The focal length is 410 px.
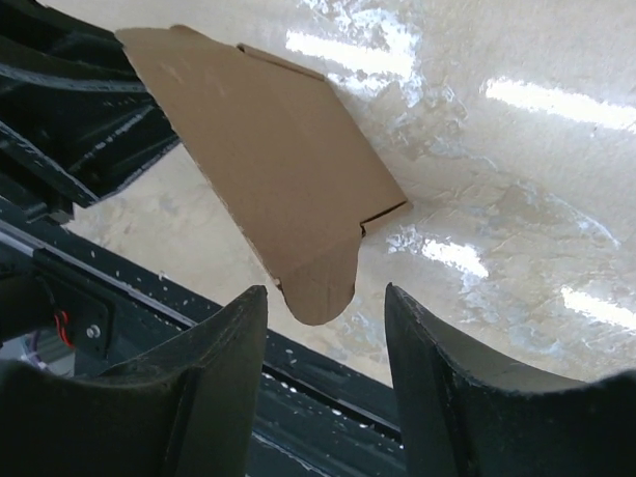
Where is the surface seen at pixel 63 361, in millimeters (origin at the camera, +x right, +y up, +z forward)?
(-298, -144, 478)

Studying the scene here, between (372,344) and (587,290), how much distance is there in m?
0.150

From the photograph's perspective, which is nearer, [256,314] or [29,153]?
[256,314]

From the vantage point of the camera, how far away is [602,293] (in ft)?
0.793

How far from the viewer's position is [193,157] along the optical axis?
0.504ft

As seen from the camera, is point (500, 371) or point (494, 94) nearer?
point (500, 371)

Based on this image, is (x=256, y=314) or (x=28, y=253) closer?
(x=256, y=314)

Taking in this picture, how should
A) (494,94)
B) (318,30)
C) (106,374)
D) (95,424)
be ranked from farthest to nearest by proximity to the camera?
1. (318,30)
2. (494,94)
3. (106,374)
4. (95,424)

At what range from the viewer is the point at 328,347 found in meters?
0.330

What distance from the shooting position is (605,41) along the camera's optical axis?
0.219 meters

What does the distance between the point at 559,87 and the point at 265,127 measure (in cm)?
17.3

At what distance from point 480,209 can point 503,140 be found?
0.147 feet

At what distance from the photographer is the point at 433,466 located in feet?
0.257

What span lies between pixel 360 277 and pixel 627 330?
172mm

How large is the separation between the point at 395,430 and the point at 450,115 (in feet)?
0.795

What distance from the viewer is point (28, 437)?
0.036m

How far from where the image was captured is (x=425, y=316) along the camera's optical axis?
0.355 ft

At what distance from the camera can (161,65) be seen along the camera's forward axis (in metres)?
0.166

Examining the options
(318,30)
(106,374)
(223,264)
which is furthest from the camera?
(223,264)

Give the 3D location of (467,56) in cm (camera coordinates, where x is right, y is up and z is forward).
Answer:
(9.2, 11.2, 24.8)

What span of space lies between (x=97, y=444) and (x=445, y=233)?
255 millimetres

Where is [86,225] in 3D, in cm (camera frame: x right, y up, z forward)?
(-23.7, 1.3, 42.2)

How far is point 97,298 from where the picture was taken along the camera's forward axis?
42.2 cm
